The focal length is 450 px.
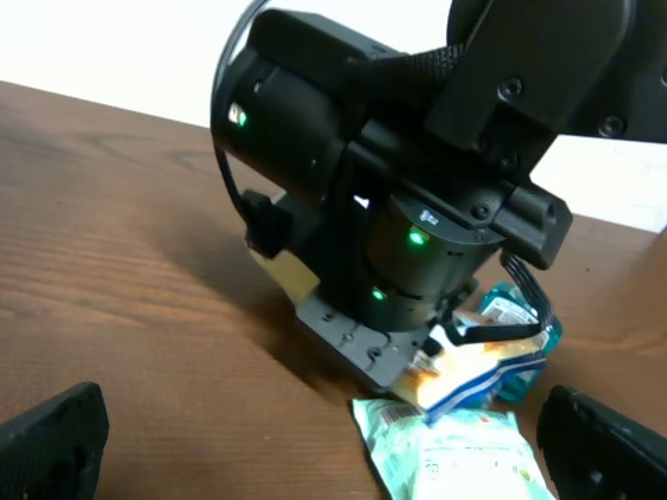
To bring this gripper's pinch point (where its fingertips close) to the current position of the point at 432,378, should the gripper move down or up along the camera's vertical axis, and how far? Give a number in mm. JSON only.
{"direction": "down", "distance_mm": 40}

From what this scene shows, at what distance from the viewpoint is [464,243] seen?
0.165 metres

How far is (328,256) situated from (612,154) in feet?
2.452

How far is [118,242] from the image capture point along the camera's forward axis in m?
0.346

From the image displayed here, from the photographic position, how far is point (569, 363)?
1.465 feet

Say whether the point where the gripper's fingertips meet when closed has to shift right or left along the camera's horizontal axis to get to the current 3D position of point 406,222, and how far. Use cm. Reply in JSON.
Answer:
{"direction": "right", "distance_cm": 3.1}

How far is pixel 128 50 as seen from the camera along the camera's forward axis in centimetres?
49.5

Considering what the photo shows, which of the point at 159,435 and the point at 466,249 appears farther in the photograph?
the point at 159,435

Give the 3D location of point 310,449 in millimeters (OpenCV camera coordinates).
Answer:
(-14, 119, 268)

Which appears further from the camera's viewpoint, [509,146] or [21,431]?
[509,146]

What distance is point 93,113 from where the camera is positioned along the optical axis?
1.620 ft

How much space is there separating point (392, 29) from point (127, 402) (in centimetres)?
51.4

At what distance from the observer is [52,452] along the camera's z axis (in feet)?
0.249

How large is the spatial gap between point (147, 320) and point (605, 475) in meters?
0.279

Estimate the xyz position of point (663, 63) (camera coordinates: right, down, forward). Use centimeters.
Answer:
(8.8, -5.0, 12.2)

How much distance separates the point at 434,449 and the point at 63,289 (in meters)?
0.255

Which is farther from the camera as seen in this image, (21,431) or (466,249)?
(466,249)

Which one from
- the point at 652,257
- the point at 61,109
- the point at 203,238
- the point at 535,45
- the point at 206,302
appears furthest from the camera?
the point at 652,257

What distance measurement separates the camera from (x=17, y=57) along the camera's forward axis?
470mm

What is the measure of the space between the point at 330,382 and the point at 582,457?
0.802ft

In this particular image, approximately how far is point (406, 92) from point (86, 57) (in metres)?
0.468

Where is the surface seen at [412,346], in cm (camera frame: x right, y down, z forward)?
(4.3, 5.3, 24.9)

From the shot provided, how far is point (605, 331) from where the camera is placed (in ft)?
1.730

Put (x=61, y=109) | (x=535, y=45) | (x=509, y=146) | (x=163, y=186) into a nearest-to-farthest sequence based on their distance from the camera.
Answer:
(x=535, y=45), (x=509, y=146), (x=163, y=186), (x=61, y=109)

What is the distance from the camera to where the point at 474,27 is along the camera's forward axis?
141 mm

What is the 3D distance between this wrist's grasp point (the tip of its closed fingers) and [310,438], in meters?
0.197

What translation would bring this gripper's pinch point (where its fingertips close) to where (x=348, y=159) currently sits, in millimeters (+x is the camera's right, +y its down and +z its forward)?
(9, -69, 81)
